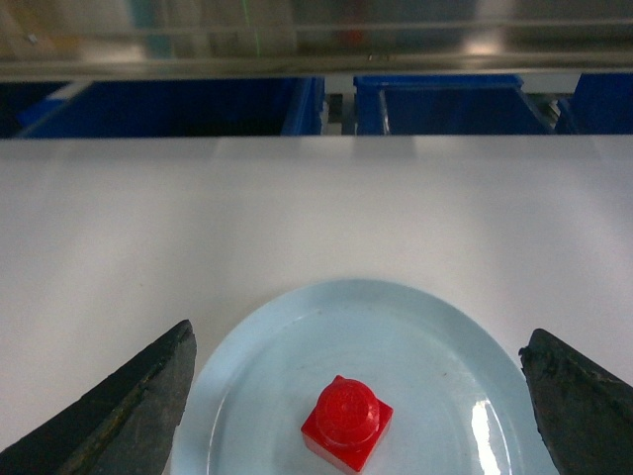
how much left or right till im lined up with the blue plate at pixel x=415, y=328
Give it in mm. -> 46 millimetres to the right, roughly.
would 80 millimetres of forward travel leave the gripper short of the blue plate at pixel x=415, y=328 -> Yes
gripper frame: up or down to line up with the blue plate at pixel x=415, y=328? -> Go down.
